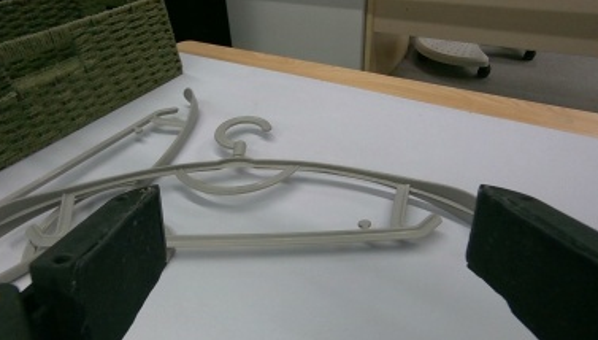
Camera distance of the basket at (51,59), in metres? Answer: Roughly 0.411 metres from the viewpoint.
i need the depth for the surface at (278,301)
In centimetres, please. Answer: Its depth is about 23.8 centimetres.
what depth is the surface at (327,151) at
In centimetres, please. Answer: The depth is 36.8 centimetres.
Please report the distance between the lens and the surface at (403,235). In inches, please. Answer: 10.3 inches.
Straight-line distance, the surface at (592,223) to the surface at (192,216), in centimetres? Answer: Approximately 32.4 centimetres.
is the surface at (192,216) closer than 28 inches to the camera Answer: Yes
